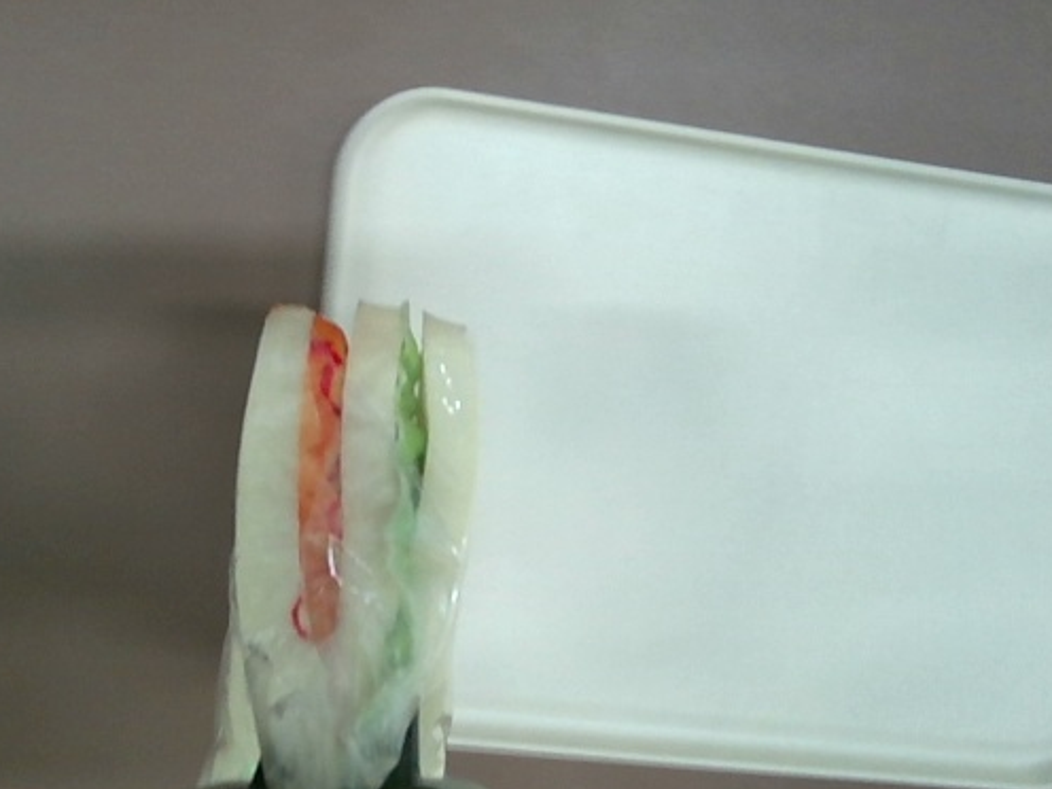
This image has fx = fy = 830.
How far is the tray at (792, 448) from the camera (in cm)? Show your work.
Actual size ≈ 27.7 cm
Edge pixels: (704, 769), (756, 141)
Apparent size = sqrt((756 - 704)^2 + (769 - 141)^2) = 630 px
Distance = focal length * actual size / apparent size = 830 * 27.7 / 630 = 36.5 cm
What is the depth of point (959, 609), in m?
0.365
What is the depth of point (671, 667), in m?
0.366
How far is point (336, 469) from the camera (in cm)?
16.0
